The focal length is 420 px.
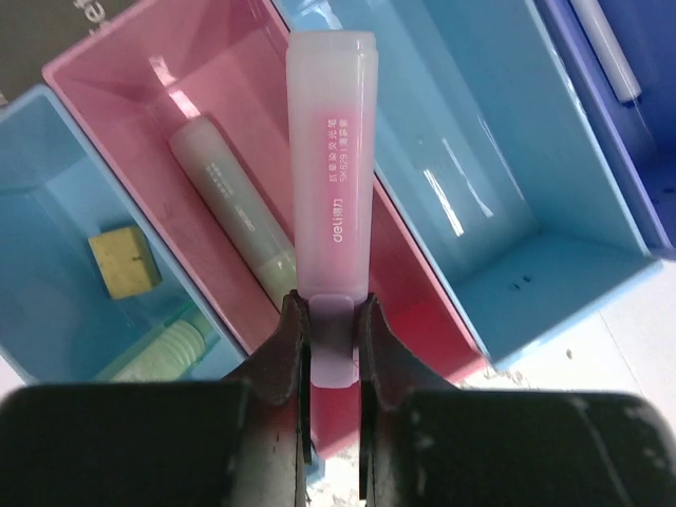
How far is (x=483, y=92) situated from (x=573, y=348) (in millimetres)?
155

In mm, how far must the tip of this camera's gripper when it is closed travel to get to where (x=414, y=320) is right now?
69

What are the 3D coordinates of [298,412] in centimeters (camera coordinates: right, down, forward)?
(-0.8, 2.6, 6.9)

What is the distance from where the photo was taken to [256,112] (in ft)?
0.652

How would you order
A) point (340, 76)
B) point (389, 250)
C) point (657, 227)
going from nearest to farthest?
point (340, 76) < point (657, 227) < point (389, 250)

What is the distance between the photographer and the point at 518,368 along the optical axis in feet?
0.791

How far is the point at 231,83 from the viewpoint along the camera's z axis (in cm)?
19.6

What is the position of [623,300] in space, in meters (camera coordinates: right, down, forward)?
(0.162, 0.026, 0.237)

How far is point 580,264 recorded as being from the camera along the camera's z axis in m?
0.177

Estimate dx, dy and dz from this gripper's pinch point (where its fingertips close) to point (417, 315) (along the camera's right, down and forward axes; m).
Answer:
(0.039, 0.012, 0.058)

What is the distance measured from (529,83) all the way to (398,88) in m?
0.065

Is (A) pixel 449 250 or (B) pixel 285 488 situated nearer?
(B) pixel 285 488

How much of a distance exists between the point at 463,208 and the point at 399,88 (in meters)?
0.069

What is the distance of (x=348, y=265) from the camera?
0.424 ft

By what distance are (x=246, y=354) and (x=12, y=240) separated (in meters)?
0.116

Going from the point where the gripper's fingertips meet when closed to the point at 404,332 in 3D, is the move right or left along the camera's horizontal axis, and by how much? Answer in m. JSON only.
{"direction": "right", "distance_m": 0.031}

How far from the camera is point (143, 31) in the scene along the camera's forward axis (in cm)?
13.8

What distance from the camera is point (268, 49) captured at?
19.4 cm

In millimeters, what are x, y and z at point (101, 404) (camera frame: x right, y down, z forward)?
(-20, 12, 33)

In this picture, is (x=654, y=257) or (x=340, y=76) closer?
(x=340, y=76)

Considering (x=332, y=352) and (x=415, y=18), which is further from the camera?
(x=415, y=18)

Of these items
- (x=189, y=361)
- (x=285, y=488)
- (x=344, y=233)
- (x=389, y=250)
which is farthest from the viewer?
(x=389, y=250)

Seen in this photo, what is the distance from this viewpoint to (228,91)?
7.73 inches

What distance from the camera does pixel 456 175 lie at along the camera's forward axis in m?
0.213

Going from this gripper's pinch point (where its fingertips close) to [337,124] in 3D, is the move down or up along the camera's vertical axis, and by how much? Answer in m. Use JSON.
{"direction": "up", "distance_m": 0.053}

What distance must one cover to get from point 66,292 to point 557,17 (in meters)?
0.223

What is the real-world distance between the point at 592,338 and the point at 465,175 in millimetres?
125
